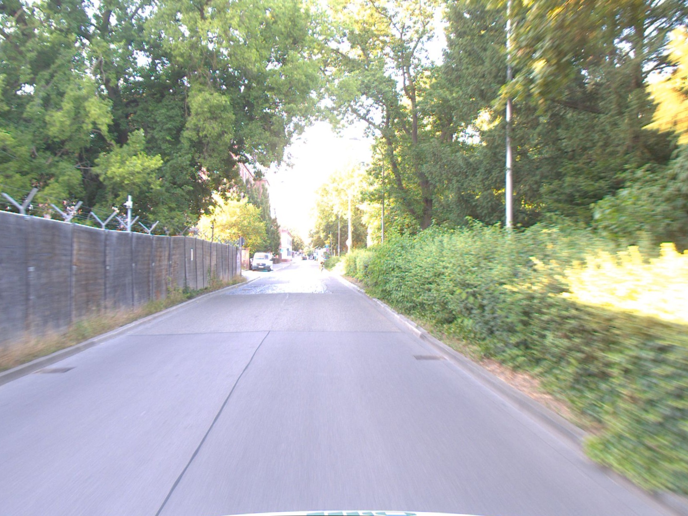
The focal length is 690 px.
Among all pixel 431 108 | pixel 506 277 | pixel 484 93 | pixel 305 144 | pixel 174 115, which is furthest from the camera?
pixel 431 108

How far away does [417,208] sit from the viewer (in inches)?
1625

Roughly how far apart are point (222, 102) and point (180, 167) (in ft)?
8.18

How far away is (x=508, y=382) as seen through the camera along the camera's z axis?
822 centimetres

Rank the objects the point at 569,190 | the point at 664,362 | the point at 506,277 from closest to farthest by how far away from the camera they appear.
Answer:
the point at 664,362
the point at 506,277
the point at 569,190

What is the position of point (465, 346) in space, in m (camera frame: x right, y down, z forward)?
(2.03, 1.41, 11.65)

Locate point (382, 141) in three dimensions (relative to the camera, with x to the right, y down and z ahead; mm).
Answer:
(2232, -6408, 40190)

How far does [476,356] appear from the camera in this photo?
10.4m

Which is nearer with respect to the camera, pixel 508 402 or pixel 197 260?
pixel 508 402

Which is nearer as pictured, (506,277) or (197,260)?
(506,277)

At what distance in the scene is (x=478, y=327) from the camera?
1104 cm

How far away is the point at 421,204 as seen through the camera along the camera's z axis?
137 ft

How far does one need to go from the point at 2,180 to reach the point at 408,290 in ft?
39.8

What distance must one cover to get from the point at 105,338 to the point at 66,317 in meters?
0.96

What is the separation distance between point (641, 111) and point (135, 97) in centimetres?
2072

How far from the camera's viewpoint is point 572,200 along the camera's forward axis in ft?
48.7

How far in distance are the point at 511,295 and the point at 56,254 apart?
821cm

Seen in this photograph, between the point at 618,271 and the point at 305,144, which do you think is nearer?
the point at 618,271

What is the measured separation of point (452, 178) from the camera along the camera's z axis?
18.5 m

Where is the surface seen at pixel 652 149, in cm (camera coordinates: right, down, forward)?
(640, -214, 1460)

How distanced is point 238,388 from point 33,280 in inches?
198

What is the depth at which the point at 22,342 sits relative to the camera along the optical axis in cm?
1057

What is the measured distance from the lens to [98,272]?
15.3m
